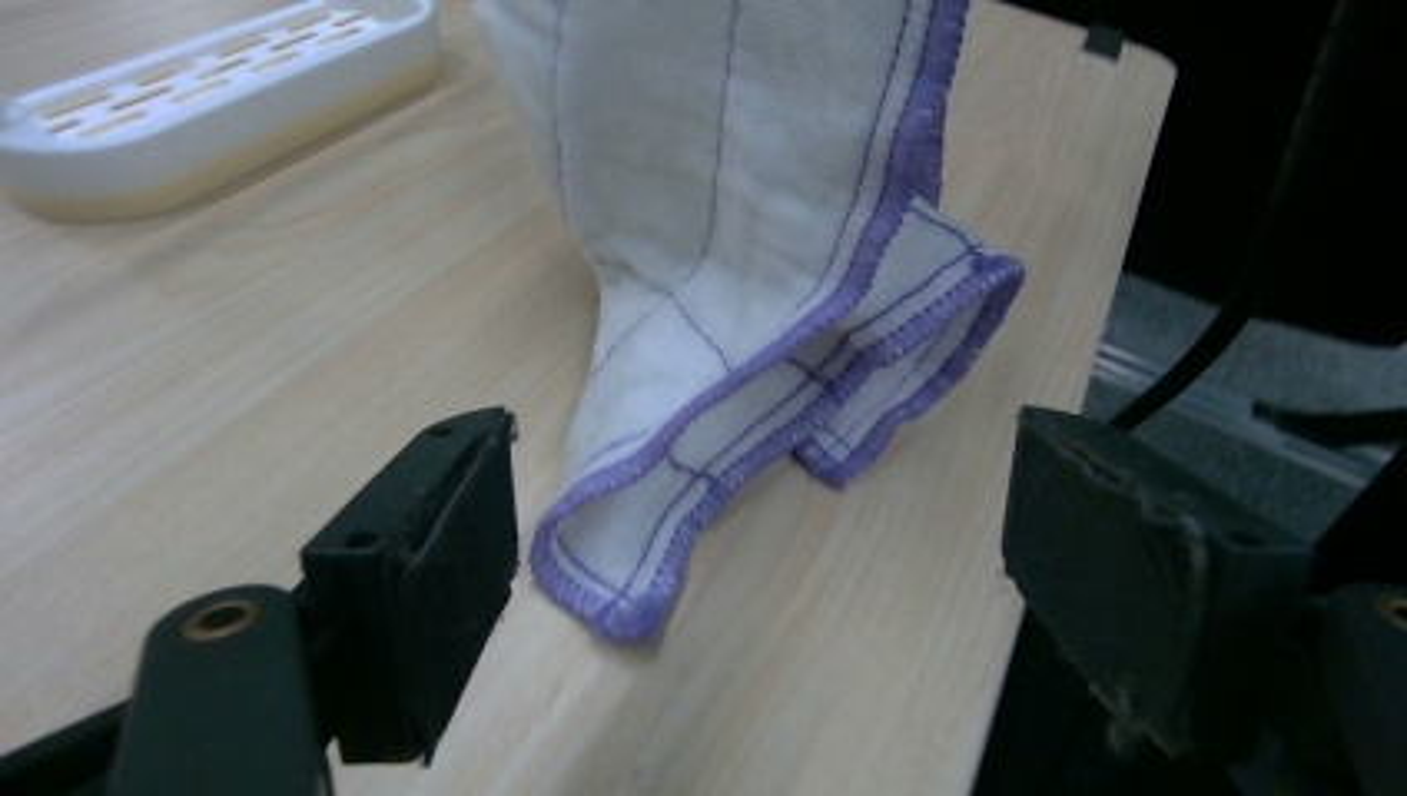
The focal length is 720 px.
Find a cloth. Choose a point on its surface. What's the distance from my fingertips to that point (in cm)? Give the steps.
Where the fingertips would meet: pixel (765, 446), depth ≈ 11.4 cm
Cloth: pixel (731, 121), depth ≈ 15.4 cm
Forward = object depth − fingertip depth = 15.4 − 11.4 = 4.0 cm
Right of the fingertips ≈ -0.4 cm
Down from the fingertips ≈ -6.7 cm
Distance = √(forward² + right² + down²) = √(4.0² + (-0.4)² + (-6.7)²) = 7.8 cm
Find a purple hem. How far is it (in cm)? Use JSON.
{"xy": [638, 621], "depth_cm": 15.3}
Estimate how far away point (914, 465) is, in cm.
19.8
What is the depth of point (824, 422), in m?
0.188
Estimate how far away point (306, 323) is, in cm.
20.3
